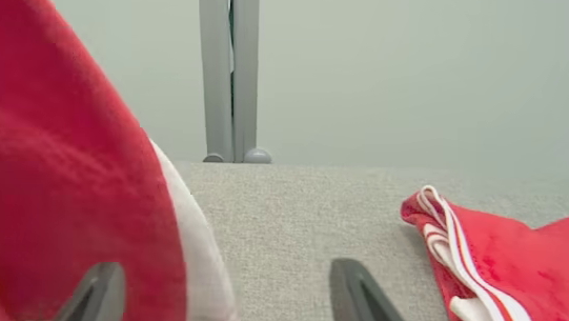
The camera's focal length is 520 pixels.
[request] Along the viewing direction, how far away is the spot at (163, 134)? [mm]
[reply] The camera is 742mm from the spot at (163, 134).
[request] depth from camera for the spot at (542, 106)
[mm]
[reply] Its depth is about 733mm.
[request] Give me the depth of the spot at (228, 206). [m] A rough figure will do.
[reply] Looks like 0.35m.
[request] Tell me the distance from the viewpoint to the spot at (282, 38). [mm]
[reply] Close to 703mm.
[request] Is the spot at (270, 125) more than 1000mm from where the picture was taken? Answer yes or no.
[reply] no
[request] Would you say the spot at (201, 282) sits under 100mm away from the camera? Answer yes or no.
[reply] no
